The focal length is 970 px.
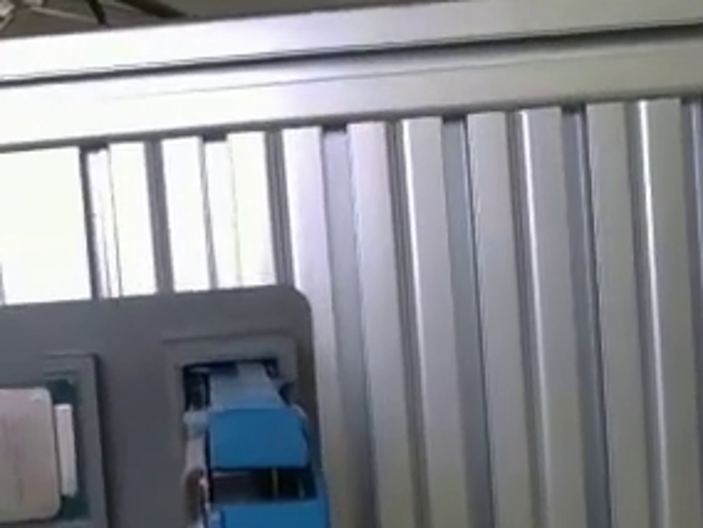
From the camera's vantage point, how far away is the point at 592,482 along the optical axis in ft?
1.121

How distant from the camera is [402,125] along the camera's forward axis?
331mm

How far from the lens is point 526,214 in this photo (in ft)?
1.112

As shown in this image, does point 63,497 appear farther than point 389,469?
No

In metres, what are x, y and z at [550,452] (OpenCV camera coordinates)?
(0.066, 0.064, 0.338)

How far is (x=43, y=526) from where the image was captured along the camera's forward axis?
0.303m

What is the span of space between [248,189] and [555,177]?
10.2cm

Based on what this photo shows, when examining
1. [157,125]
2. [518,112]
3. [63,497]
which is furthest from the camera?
[518,112]

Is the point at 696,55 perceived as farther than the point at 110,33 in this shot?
Yes

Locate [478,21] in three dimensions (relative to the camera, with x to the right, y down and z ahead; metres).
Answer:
(0.041, -0.080, 0.334)

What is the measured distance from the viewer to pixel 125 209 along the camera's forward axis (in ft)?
1.036

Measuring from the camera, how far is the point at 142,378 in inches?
12.13

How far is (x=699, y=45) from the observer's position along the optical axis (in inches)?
13.79

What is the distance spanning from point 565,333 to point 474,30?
0.105 metres

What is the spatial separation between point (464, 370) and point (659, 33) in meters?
0.131

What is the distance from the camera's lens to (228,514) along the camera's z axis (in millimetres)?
163

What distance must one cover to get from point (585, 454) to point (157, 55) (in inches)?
7.74

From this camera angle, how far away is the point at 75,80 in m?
0.314

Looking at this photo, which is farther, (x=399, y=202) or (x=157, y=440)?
(x=399, y=202)

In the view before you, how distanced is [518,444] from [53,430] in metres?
0.155

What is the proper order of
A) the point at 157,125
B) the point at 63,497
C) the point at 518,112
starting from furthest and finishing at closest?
the point at 518,112
the point at 157,125
the point at 63,497

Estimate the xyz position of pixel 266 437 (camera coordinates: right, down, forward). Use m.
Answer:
(-0.014, 0.029, 0.162)

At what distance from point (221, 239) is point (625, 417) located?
149 mm
